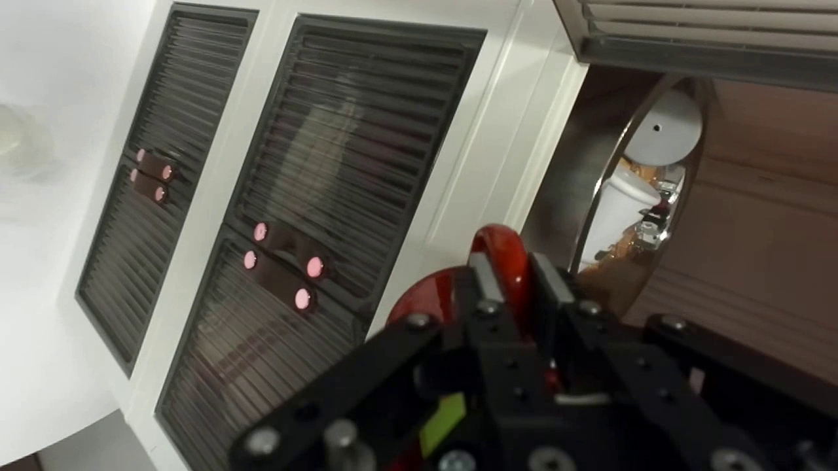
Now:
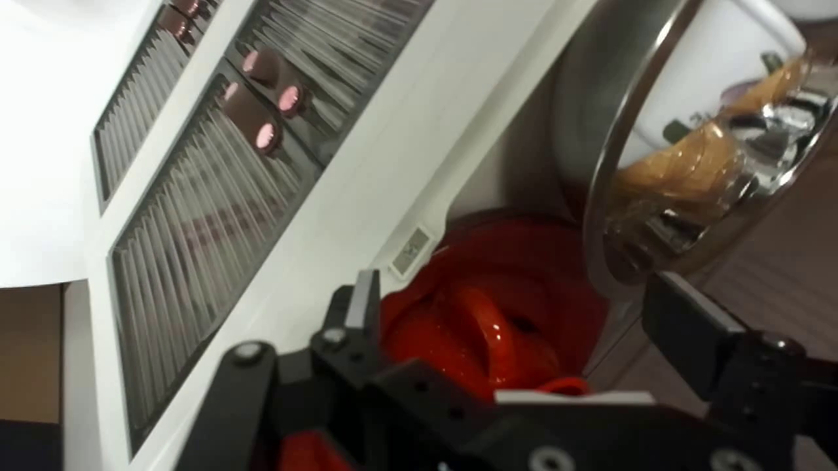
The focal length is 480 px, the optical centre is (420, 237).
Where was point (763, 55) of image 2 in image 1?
[640, 211]
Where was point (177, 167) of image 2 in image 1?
[204, 322]
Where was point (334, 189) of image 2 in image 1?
hidden
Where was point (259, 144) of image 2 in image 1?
[299, 306]
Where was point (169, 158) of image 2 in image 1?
[195, 317]
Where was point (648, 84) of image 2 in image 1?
[581, 246]
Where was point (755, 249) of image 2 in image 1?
[664, 262]
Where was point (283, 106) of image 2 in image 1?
[311, 273]
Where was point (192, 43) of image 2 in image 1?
[176, 205]
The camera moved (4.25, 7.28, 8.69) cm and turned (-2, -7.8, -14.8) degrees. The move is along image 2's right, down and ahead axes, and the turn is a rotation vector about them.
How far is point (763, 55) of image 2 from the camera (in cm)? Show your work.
Match in image 1: (640, 211)
Lens distortion: small
Corrected for the turn = (640, 211) rotated by (2, 7.8, 14.8) degrees = (726, 262)
Disparity in y = 262 - 55 = 207 px
Pixels from centre = 262 - 237 = 25 px
Depth = (focal length * move down - pixels from centre * move ahead) / disparity = (480 * 7.28 - 25 * 8.69) / 207 = (3494.4 - 217.25) / 207 = 3277.15 / 207 = 15.8 cm
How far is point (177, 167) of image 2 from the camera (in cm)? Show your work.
Match in image 1: (204, 322)
Lens distortion: small
Corrected for the turn = (204, 322) rotated by (2, 7.8, 14.8) degrees = (267, 254)
Disparity in x = 267 - 177 = 90 px
Pixels from centre = 267 - 420 = -153 px
Depth = (focal length * move right - pixels from centre * move ahead) / disparity = (480 * 4.25 - (-153) * 8.69) / 90 = (2040 - (-1329.57)) / 90 = 3369.57 / 90 = 37.4 cm
